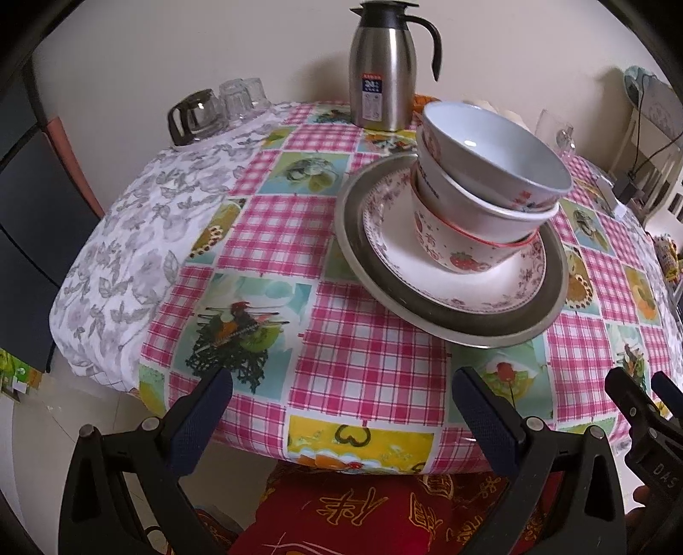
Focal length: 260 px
How far is the surface at (x=285, y=165) beyond the metal plate at (x=367, y=256) as seen from the camera?
Roughly 17.1 cm.

If you measured from the camera, would the surface at (x=514, y=367) or the surface at (x=460, y=383) be closer?
The surface at (x=460, y=383).

Say which is more distant from the camera: the surface at (x=274, y=362) or the surface at (x=487, y=255).
The surface at (x=274, y=362).

Which one is closer to the lens, the flowered plate at (x=451, y=277) or the surface at (x=494, y=178), in this image?
The surface at (x=494, y=178).

